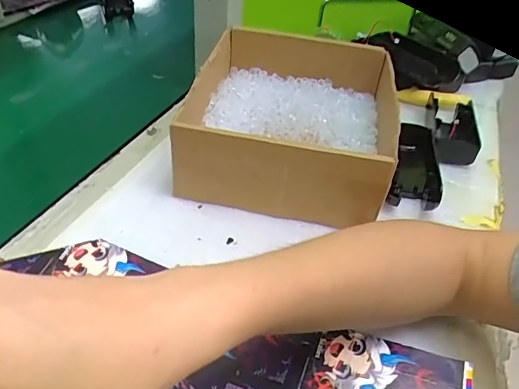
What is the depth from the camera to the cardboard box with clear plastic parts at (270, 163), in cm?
44.7
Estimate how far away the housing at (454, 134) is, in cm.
47.7
